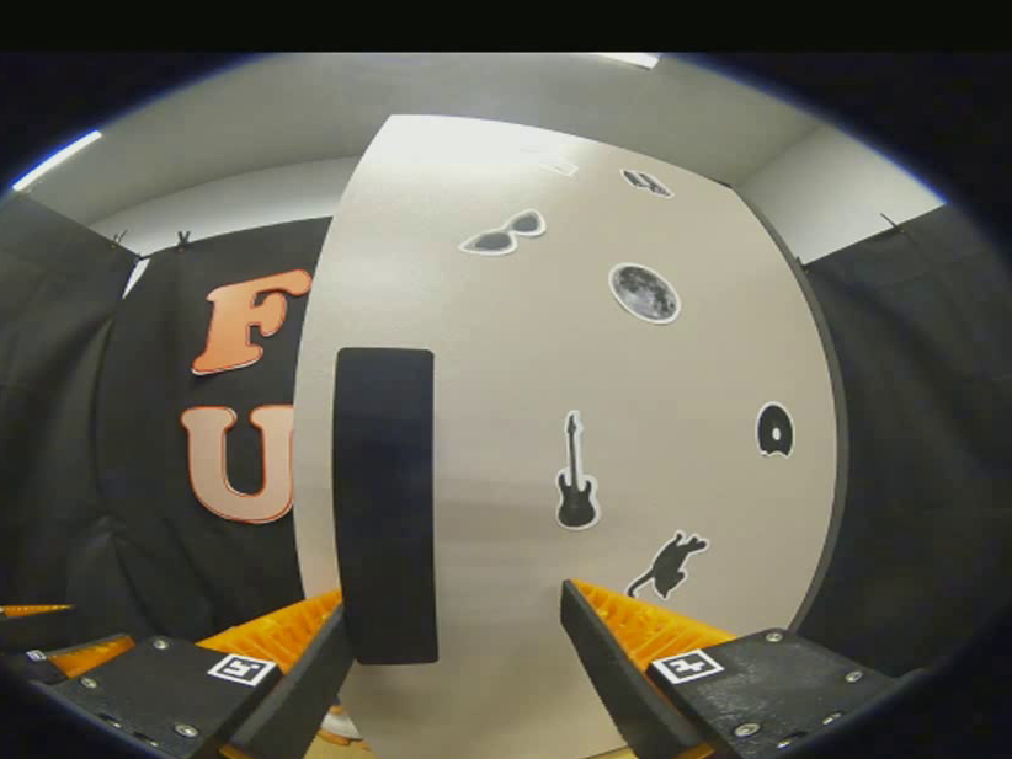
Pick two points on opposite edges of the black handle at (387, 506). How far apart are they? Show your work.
True span ≈ 3.2 cm
Edges: (332, 507), (432, 506)
Apparent span = √((432 − 332)² + (507 − 506)²) = 100 px
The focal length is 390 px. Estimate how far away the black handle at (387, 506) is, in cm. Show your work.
Depth = focal length × true span ÷ apparent span = 390 × 3.2 ÷ 100 = 12.5 cm
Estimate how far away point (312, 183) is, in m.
0.911
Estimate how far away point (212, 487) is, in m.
0.677
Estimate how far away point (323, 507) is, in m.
0.139
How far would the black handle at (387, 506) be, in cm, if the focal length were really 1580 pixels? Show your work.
Depth = focal length × true span ÷ apparent span = 1580 × 3.2 ÷ 100 = 50.6 cm
